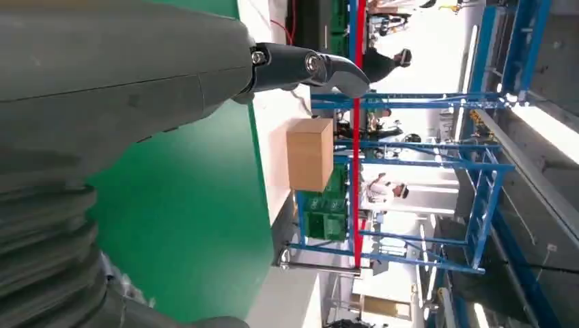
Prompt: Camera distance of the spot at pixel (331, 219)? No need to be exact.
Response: 2.9 m.

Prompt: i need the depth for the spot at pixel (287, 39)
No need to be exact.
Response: 0.9 m.

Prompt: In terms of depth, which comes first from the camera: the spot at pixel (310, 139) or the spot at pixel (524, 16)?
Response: The spot at pixel (310, 139).

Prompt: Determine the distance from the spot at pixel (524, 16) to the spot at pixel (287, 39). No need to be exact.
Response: 2.1 m.

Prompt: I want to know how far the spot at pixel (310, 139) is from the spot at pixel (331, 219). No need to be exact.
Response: 2.1 m.

